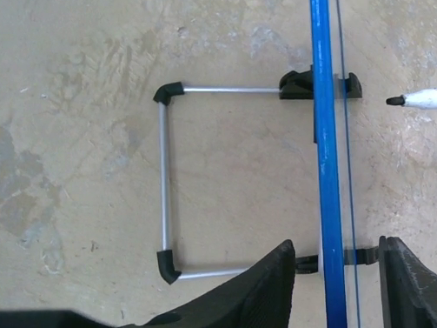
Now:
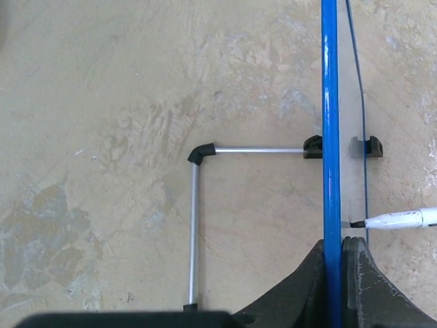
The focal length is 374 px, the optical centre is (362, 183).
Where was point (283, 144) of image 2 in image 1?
[256, 85]
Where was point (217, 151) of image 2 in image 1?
[185, 90]
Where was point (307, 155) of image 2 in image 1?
[282, 94]
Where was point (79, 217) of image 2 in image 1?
[30, 161]
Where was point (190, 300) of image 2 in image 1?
[164, 247]
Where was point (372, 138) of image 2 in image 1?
[351, 76]
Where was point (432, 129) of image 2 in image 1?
[410, 71]
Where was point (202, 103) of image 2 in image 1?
[165, 40]
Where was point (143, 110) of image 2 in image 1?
[98, 45]
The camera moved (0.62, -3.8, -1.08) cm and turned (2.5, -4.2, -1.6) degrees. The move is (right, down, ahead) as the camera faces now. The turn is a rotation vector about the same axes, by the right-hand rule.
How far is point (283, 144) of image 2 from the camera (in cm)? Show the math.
Match in image 1: (256, 85)
Lens distortion: small
With the camera's turn undone = (256, 85) rotated by (-2.5, 4.2, 1.6) degrees = (288, 101)
Disparity in y = 101 − 144 = -43 px
Pixels from centre = 101 − 183 = -82 px
Depth = (focal length × move down − pixels from centre × move ahead) ÷ disparity = (374 × (-3.8) − (-82) × (-1.08)) ÷ (-43) = (-1421.2 − 88.56) ÷ (-43) = -1509.76 ÷ (-43) = 35.1 cm
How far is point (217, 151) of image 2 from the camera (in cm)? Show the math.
Match in image 1: (185, 90)
Lens distortion: small
With the camera's turn undone = (185, 90) rotated by (-2.5, 4.2, 1.6) degrees = (221, 105)
Disparity in y = 105 − 151 = -46 px
Pixels from centre = 105 − 183 = -78 px
Depth = (focal length × move down − pixels from centre × move ahead) ÷ disparity = (374 × (-3.8) − (-78) × (-1.08)) ÷ (-46) = (-1421.2 − 84.24) ÷ (-46) = -1505.44 ÷ (-46) = 32.7 cm
